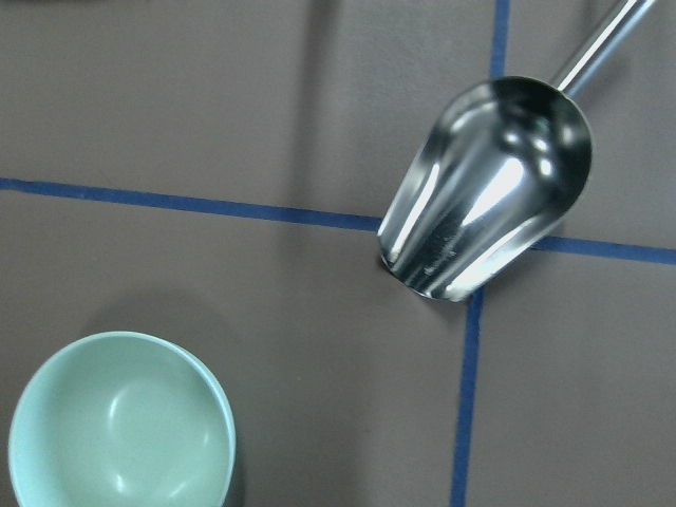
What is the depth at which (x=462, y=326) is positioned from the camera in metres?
0.33

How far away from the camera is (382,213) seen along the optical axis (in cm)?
33.7

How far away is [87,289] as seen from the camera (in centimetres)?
35.0

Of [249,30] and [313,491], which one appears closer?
[313,491]

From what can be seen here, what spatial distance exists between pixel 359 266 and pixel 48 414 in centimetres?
22.4

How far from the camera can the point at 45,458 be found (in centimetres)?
31.6

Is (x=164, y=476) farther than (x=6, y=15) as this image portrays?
No

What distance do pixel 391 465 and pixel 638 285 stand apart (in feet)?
0.66

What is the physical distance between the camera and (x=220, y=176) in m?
0.35

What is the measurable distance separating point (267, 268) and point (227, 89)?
0.13 metres

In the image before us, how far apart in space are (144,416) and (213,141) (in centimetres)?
19.8

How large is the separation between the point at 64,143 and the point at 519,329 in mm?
350

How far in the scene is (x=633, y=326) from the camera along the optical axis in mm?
317

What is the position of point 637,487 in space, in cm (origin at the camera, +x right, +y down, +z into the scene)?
(18.9, 15.0, 30.8)

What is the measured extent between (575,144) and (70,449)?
0.38 meters

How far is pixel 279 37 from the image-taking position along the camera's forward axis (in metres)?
0.35

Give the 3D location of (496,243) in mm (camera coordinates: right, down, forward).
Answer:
(98, -5, 305)

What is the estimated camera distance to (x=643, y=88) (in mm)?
329

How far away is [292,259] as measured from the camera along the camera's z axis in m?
0.34

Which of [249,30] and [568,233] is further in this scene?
[249,30]

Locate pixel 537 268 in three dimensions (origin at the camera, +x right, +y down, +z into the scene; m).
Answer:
(0.132, 0.011, 0.325)
